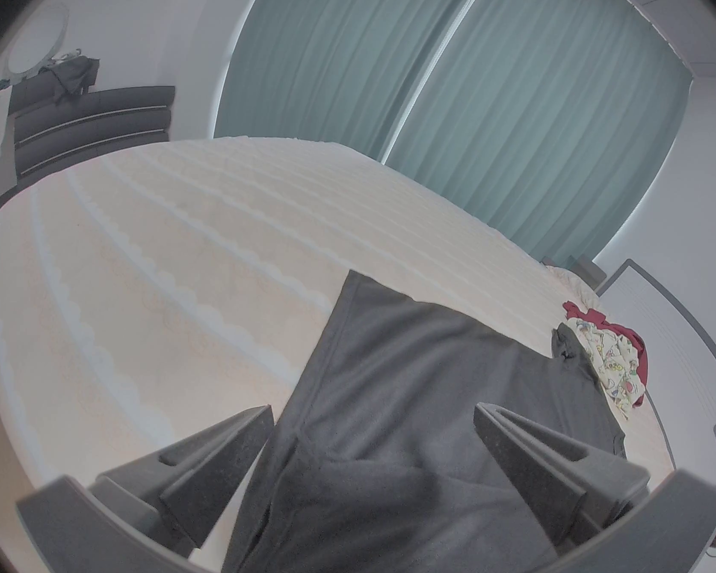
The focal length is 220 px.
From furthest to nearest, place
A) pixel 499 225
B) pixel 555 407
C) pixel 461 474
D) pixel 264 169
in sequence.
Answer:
pixel 499 225
pixel 264 169
pixel 555 407
pixel 461 474

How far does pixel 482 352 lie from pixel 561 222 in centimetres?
174.5

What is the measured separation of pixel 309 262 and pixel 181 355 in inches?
6.14

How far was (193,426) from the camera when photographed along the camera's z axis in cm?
9.3

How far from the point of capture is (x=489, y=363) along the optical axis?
218 millimetres

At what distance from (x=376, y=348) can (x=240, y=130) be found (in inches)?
90.12

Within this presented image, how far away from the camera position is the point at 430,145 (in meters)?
1.280

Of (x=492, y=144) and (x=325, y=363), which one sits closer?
(x=325, y=363)

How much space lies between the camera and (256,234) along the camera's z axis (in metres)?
0.246

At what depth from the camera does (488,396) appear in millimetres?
181

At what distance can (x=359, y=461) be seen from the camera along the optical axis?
0.109 metres

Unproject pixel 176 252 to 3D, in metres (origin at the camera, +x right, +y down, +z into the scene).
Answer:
(-0.174, -0.035, 0.179)

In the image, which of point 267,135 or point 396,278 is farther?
point 267,135

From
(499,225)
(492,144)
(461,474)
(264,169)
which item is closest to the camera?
(461,474)

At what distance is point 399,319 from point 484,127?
1561 mm

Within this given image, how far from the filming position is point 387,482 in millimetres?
103

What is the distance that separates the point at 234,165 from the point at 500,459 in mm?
555

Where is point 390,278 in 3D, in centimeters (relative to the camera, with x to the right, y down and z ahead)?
(4.1, -1.1, 28.3)

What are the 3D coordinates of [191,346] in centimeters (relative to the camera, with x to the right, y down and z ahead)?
(-11.2, 3.9, 12.6)

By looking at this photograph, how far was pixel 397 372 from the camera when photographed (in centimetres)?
17.0

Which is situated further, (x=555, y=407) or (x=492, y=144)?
(x=492, y=144)

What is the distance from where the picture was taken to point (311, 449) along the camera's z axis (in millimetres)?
108

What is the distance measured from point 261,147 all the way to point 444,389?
73.4cm
